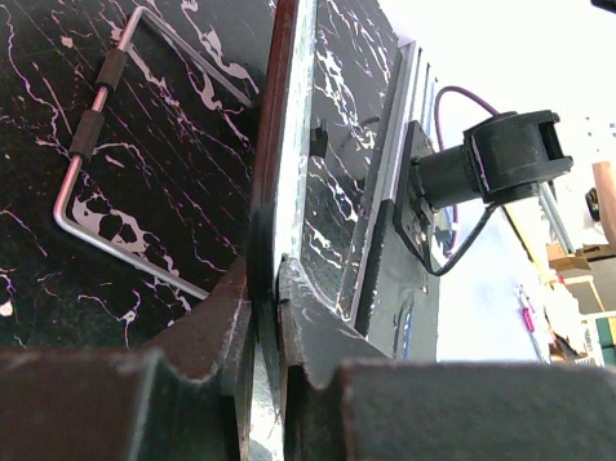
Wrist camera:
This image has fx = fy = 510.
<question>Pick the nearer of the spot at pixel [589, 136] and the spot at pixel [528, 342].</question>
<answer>the spot at pixel [589, 136]</answer>
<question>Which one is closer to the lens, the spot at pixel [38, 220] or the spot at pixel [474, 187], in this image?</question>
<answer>the spot at pixel [38, 220]</answer>
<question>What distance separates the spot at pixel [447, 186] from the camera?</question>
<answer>approximately 562 millimeters</answer>
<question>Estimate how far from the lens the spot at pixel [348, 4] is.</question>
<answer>approximately 582 millimeters</answer>
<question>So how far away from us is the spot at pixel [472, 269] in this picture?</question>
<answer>approximately 695 millimeters</answer>
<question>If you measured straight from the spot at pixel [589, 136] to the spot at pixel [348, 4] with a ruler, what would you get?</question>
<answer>approximately 300 millimeters</answer>
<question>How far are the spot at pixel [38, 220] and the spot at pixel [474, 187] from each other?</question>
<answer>approximately 451 millimeters</answer>
